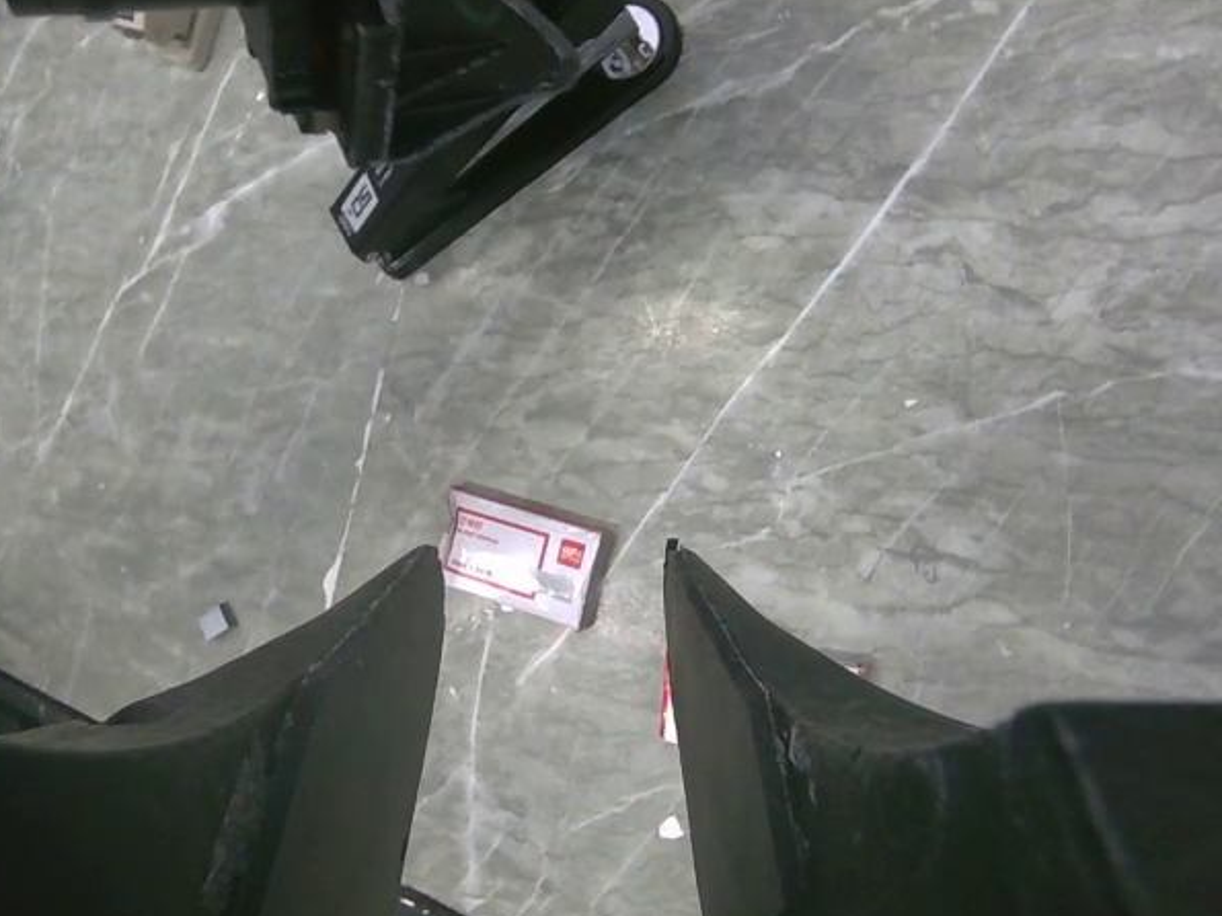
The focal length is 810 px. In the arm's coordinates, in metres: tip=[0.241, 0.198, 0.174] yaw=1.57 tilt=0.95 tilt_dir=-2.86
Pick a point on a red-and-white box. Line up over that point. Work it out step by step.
Red-and-white box: at (520, 553)
Where the gripper would land: (730, 519)
Gap right in the picture ≈ -0.080 m
Gap up in the picture ≈ -0.015 m
Picture right, in the arm's axes = (cos(yaw), sin(yaw)) = (cos(1.57), sin(1.57)) = (0.001, 1.000)
Picture up, in the arm's axes = (-sin(yaw), cos(yaw)) = (-1.000, 0.001)
Move = gap right × picture right + gap up × picture up = -0.080 × (0.001, 1.000) + (-0.015) × (-1.000, 0.001) = (0.015, -0.080) m
New position = tip + move = (0.241, 0.198) + (0.015, -0.080) = (0.256, 0.118) m
Distance to move = √(0.015² + (-0.080)²) = 0.081 m
Lined up before moving (within 0.02 m)? 0.081 ≥ 0.02, so no
